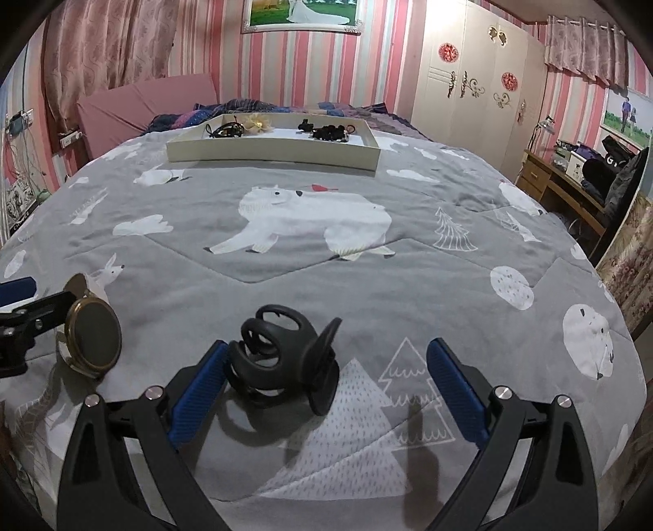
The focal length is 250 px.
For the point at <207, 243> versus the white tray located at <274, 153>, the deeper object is the white tray located at <274, 153>.
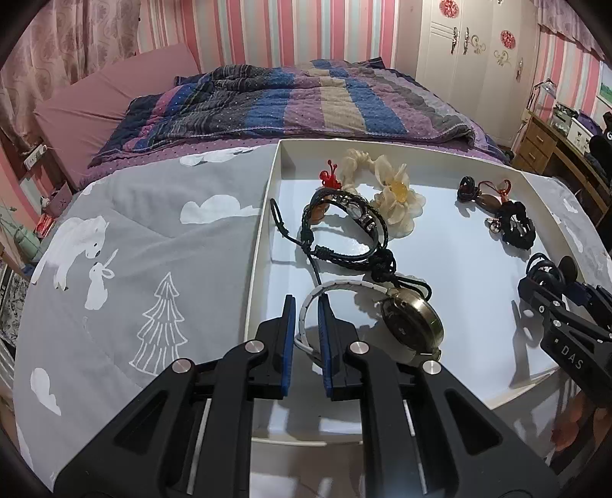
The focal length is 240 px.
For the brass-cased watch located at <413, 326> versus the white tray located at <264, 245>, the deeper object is the white tray.
